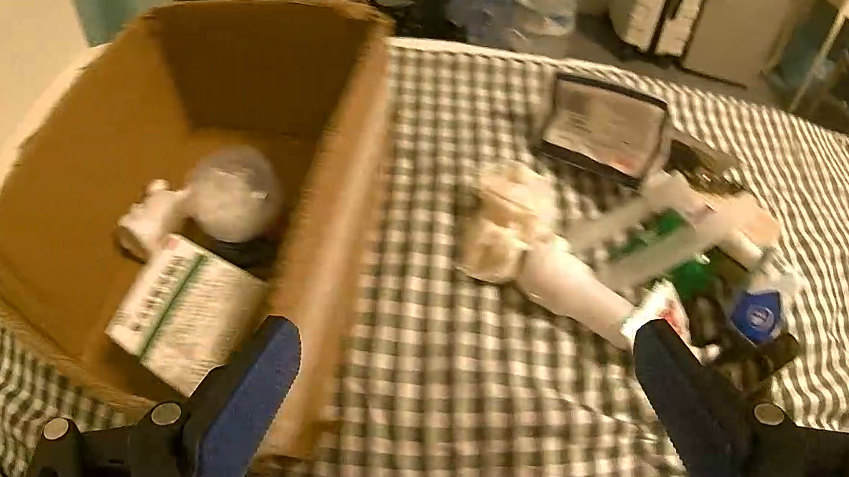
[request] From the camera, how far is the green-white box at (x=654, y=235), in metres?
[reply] 0.327 metres.
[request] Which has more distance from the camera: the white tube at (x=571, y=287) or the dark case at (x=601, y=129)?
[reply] The dark case.
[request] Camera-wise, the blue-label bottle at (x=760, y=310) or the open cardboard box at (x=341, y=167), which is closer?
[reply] The open cardboard box.
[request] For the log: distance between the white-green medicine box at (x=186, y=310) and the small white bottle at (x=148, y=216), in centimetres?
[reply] 13.9 centimetres.
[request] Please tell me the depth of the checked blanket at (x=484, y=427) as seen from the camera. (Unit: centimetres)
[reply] 25.0 centimetres.
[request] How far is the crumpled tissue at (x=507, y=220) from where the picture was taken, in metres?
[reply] 0.320 metres.
